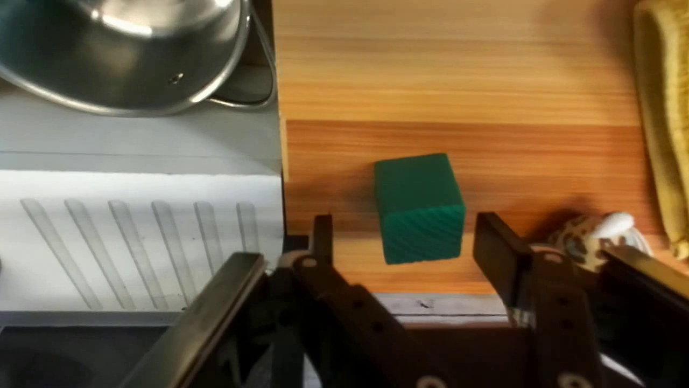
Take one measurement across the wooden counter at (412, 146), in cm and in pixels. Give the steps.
Physical size ≈ 13.9 cm
Edges: (282, 146), (645, 146)
Size in pixels = 645 − 282 = 363 px
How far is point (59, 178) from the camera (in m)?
0.160
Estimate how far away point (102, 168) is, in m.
0.160
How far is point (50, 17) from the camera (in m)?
0.181
